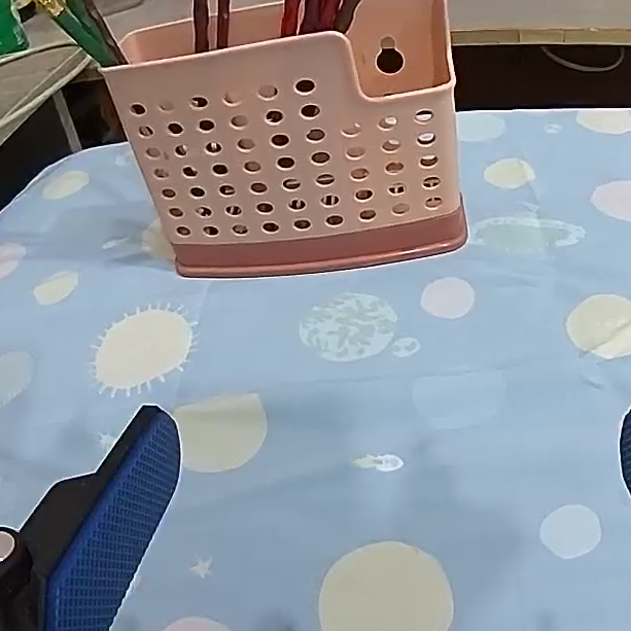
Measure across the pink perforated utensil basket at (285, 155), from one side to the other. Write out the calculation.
Actual size ≈ 16.0 cm
Edge pixels: (270, 5), (310, 271)
Size in pixels = √((310 − 270)² + (271 − 5)²) = 269 px
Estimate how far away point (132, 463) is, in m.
0.092
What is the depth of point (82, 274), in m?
0.399
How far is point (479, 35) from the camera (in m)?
0.579
